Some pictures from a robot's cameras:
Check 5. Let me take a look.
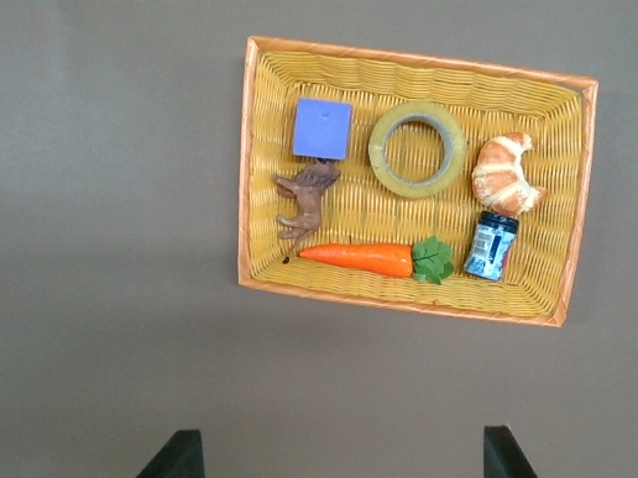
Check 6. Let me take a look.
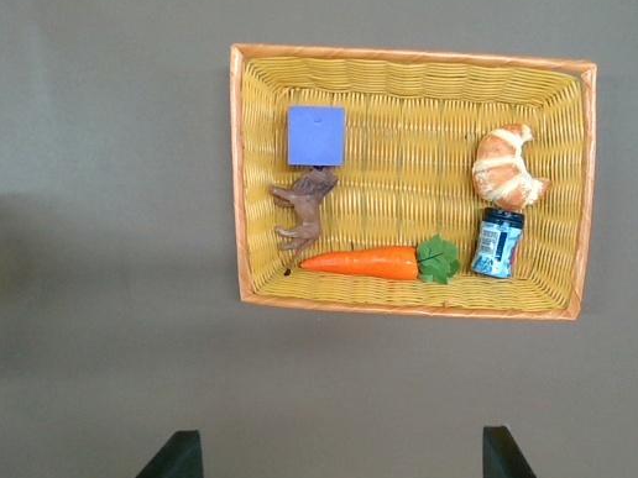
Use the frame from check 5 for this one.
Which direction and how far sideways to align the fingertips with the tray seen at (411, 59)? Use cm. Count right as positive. 5.1
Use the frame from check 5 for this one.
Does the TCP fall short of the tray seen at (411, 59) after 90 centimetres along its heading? No
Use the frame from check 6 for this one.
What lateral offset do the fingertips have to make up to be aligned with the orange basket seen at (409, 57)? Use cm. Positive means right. 4.8
